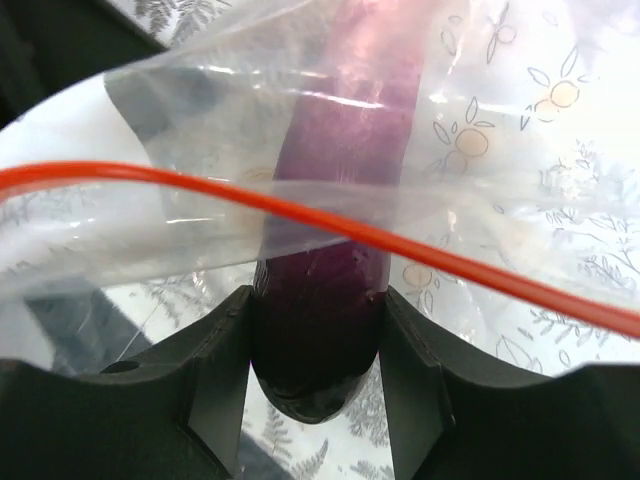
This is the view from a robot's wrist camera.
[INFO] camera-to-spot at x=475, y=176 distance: 16cm
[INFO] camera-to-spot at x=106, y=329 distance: 24cm
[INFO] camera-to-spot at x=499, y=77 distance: 15cm
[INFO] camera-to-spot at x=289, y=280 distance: 12cm
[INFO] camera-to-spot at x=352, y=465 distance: 21cm
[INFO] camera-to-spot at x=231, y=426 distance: 10cm
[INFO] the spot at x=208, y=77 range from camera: 17cm
